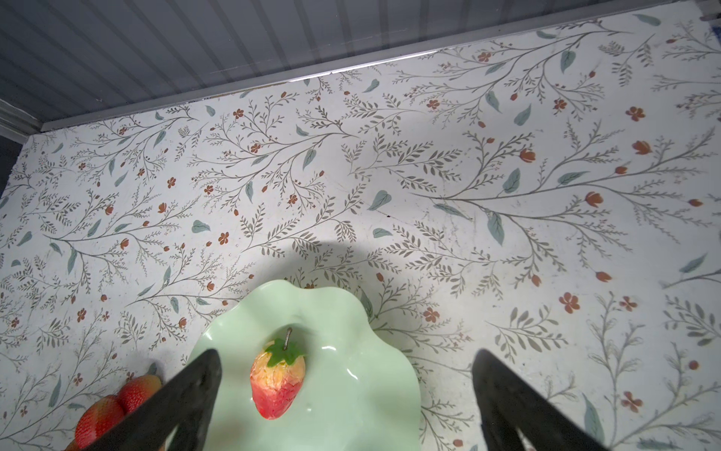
Question: How far left/right must the TCP travel to sit in line with the mint-green fruit bowl at pixel (354,409)?
Answer: Right by 0.8 cm.

Question: Measured only along the gripper's pointing direction, how far away from the fingertips is the red strawberry at pixel (136,392)?
Answer: 10.9 cm.

Question: How far across, left or right, is the red strawberry at pixel (136,392) from the jaws?
Answer: Left by 23.1 cm.

Question: In the hand cam, gripper up or down to aim squarely at the red strawberry at pixel (136,392)?
Answer: Down.

Question: how far ahead of the gripper tips is the mint-green fruit bowl at pixel (354,409) along its axis
Answer: 8.2 cm.

